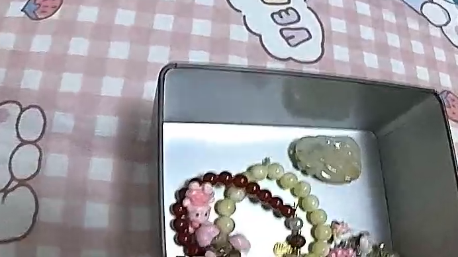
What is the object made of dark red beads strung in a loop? A beaded bracelet
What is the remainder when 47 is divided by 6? The remainder when 47 is divided by 6 is 5.
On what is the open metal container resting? The open metal container is resting on a checked cloth or covering.
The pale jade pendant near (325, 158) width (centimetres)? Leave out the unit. 2.8
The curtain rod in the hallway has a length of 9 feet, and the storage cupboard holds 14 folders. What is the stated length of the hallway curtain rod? 9 feet
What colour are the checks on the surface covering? The checks are pink and white.
